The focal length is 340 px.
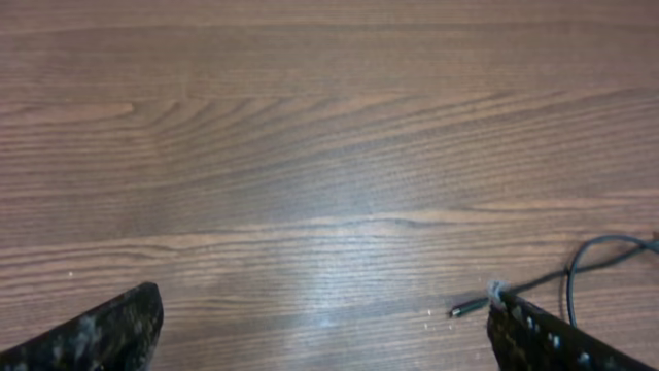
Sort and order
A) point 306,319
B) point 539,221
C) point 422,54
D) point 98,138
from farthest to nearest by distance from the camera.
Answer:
point 422,54
point 539,221
point 98,138
point 306,319

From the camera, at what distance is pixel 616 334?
27.8 cm

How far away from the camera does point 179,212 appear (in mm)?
269

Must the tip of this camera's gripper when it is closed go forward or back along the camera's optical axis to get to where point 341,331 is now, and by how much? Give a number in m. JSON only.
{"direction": "forward", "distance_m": 0.158}

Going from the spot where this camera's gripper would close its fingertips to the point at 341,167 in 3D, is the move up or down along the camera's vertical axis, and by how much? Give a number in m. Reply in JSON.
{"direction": "up", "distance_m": 0.051}

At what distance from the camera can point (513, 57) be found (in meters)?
0.37

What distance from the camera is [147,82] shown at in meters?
0.31

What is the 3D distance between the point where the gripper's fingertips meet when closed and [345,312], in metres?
0.18

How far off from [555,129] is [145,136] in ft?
1.31

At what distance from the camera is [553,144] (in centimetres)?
33.8

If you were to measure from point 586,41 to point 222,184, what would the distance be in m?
0.45

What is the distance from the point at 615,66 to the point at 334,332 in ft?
1.43

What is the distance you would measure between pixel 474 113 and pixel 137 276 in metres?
0.34

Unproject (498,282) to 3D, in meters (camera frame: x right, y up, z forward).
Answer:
(0.142, -0.081, 0.281)

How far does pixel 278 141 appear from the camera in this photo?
0.990ft

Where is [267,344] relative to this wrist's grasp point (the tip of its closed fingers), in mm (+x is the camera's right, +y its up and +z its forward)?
(-46, -82, 149)

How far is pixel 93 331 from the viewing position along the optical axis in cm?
6.8

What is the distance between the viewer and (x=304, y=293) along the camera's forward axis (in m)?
0.26

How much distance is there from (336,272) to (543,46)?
1.161ft

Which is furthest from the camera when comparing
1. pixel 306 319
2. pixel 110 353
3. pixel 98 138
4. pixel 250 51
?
pixel 250 51

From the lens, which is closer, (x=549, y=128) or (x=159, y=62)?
(x=159, y=62)

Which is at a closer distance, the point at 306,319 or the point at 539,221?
the point at 306,319

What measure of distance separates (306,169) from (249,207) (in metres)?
0.06

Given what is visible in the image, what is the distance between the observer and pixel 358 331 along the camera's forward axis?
255mm

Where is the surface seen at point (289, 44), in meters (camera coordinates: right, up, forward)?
(-0.042, 0.144, 0.340)

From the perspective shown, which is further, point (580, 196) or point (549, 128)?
point (549, 128)

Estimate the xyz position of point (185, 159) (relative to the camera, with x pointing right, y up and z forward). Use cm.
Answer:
(-12.4, 2.3, 28.5)
